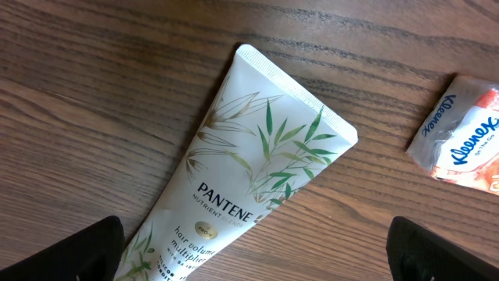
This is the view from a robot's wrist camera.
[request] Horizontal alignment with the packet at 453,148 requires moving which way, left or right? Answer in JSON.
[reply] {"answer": "right"}
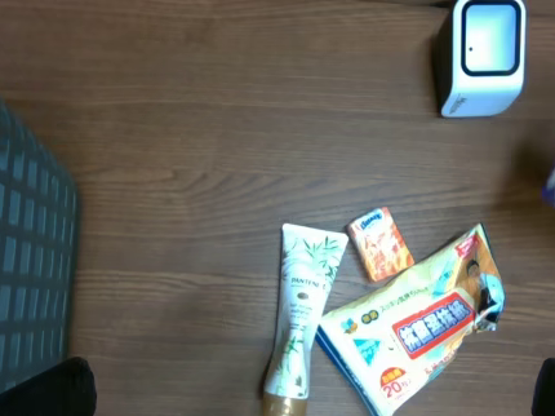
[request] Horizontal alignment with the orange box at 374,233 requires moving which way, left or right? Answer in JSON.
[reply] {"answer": "right"}
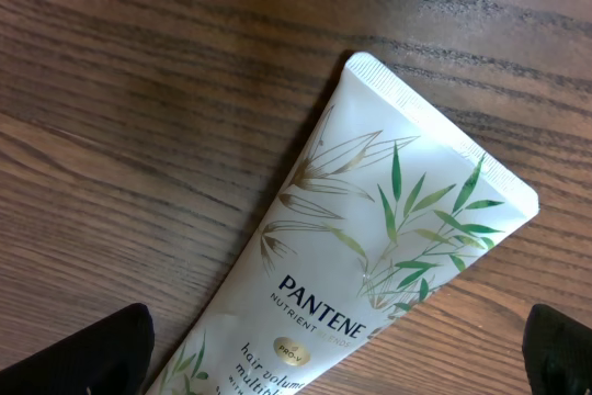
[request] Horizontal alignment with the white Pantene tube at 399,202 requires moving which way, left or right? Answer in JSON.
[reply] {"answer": "right"}
